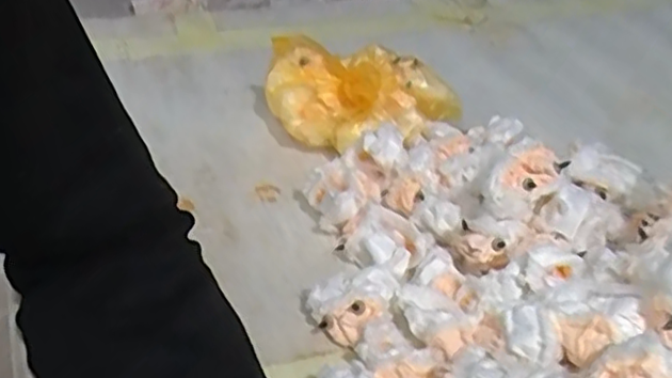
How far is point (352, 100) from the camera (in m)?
0.566
